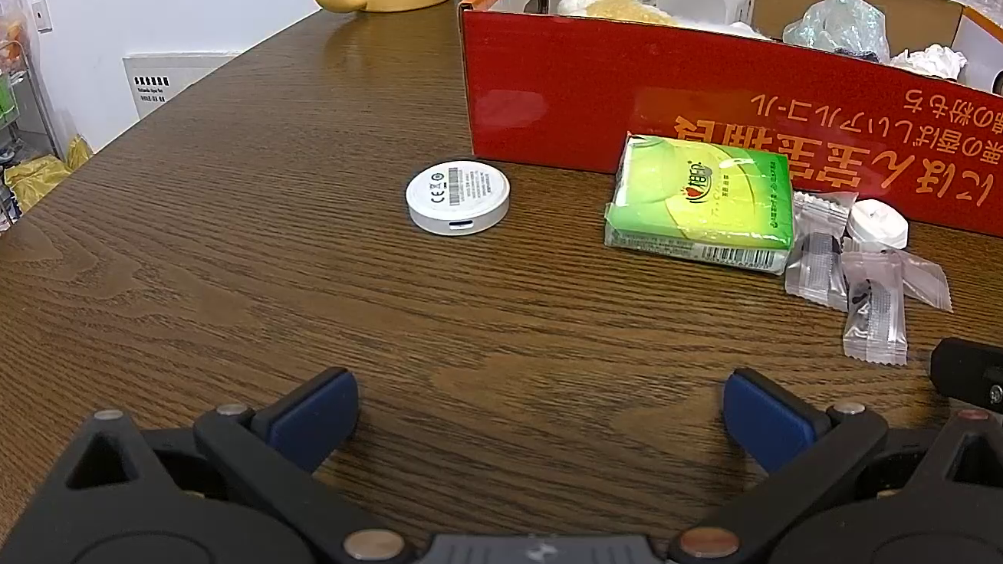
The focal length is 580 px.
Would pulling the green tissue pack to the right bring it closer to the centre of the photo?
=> No.
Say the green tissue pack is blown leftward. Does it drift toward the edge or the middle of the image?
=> The middle.
